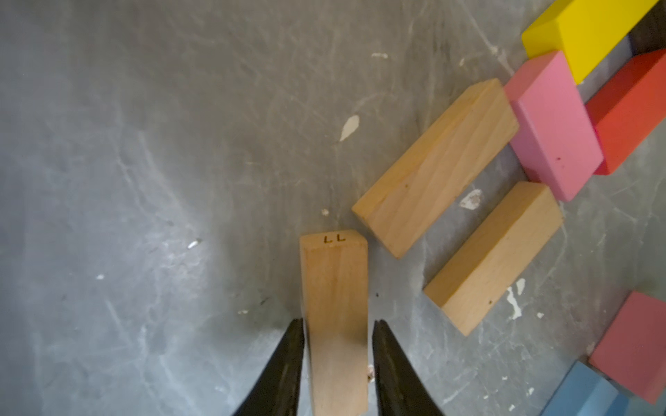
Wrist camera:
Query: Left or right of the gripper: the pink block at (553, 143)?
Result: I'd say right.
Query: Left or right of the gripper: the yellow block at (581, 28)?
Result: I'd say right.
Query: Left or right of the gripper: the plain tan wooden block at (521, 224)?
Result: I'd say right.
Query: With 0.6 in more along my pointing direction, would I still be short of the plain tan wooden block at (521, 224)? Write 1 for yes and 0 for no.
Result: 1
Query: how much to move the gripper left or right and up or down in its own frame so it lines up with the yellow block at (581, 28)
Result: In the gripper's own frame, pointing the fingers straight at the yellow block at (581, 28) calls for a shift of 10.4 cm to the right and 10.5 cm up.
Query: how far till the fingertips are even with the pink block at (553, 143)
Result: 4.2 cm or so.
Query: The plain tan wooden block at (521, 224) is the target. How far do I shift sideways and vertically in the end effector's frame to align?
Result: Move 8.8 cm to the right and 2.9 cm up.
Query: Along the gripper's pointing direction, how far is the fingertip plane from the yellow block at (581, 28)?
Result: Approximately 5.6 cm.
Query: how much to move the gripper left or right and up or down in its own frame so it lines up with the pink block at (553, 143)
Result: The sideways and vertical offset from the gripper's axis to the pink block at (553, 143) is 9.9 cm to the right and 6.2 cm up.
